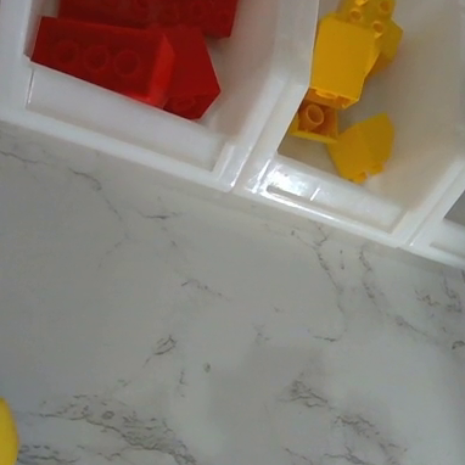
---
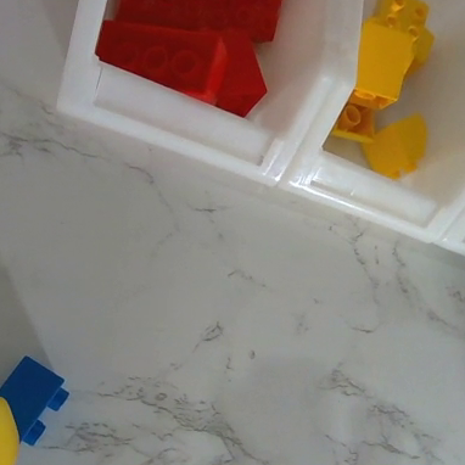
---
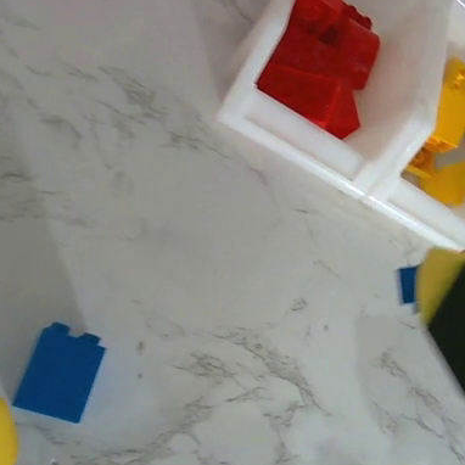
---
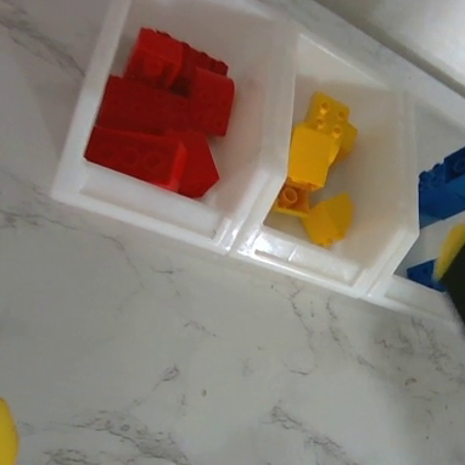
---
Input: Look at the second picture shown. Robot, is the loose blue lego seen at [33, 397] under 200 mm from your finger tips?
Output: Yes.
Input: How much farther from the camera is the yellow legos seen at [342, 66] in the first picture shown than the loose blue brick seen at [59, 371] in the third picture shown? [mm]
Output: 39 mm.
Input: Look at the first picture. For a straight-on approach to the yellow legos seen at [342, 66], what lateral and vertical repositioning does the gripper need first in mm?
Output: Right 47 mm / up 44 mm.
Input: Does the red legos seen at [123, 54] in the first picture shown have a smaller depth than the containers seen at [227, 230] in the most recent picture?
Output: Yes.
